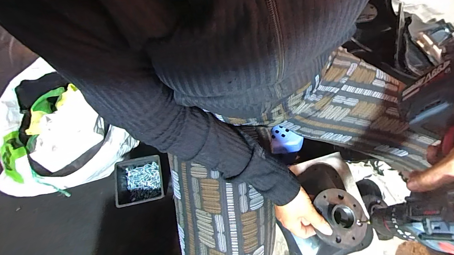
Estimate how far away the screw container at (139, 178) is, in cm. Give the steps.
Endpoints: (139, 157), (139, 204)
Real size ≈ 14.3 cm
Size in the image = 204 - 157 = 47 px
Focal length ≈ 210 px
Depth = focal length × real size / size in the image = 210 × 14.3 / 47 = 63.9 cm
